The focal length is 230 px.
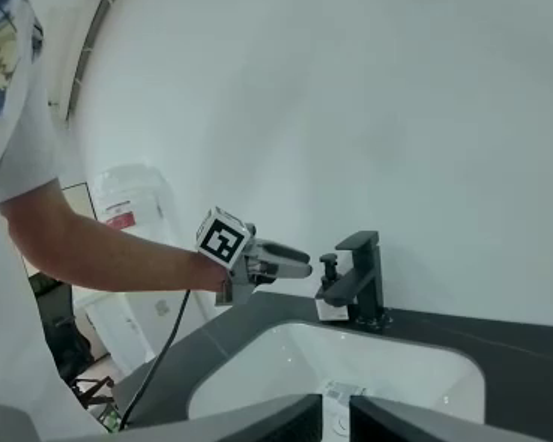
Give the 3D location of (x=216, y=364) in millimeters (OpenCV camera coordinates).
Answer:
(-130, 267, 389)

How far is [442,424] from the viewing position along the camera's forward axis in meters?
0.042

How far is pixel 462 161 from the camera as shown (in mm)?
297

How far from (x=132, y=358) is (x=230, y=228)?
1.114 meters

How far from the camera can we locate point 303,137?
0.485m

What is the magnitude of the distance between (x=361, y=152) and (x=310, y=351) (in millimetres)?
420

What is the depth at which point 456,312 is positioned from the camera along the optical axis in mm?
318

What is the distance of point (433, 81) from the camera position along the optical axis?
307 mm

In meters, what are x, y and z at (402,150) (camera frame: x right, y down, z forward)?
(0.210, -0.133, 0.362)

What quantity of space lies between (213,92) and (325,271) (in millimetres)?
578

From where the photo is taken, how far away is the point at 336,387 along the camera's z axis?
347 millimetres

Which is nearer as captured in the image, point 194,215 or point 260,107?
point 260,107

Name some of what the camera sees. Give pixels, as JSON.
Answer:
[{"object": "thin black cable", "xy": [173, 334]}]

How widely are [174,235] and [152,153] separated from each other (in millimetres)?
353

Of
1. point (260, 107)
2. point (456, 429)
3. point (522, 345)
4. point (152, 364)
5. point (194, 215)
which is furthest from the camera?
point (194, 215)

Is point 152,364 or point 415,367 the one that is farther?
point 152,364

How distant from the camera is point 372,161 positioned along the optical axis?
1.313ft

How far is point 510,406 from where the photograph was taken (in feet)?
0.374
